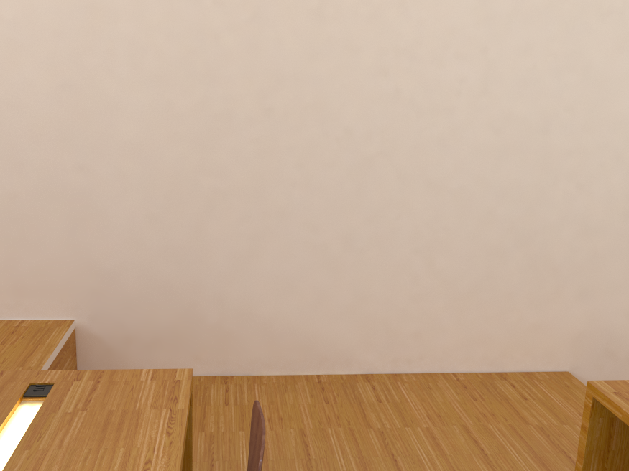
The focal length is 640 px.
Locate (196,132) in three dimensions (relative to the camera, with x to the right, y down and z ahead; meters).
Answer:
(-0.67, -0.59, 3.63)

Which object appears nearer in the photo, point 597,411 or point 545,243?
point 597,411

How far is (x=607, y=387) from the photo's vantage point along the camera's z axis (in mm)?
2621

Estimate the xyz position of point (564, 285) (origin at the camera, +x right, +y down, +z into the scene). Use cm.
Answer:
(160, 32, 414)

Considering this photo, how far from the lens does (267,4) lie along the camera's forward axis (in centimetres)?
353

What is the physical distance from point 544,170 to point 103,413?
295 cm

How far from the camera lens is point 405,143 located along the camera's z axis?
3.80 metres

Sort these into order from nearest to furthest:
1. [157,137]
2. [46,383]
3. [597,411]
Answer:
1. [46,383]
2. [597,411]
3. [157,137]

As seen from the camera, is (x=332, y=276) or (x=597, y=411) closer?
(x=597, y=411)

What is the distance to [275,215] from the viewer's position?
3792 mm

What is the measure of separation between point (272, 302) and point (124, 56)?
5.46ft

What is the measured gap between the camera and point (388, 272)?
396 centimetres

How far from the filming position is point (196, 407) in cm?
354

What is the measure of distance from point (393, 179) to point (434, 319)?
95 cm

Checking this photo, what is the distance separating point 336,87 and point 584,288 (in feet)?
6.77

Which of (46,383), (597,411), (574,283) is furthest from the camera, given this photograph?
(574,283)

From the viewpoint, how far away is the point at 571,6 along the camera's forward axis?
3759 mm

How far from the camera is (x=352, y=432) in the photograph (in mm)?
3354

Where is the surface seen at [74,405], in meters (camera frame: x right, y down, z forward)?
(-0.86, 0.61, 2.26)

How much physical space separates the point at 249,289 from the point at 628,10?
2.78 metres

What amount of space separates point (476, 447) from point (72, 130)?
9.05 ft

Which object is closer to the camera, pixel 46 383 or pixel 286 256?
pixel 46 383

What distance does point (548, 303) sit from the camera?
163 inches
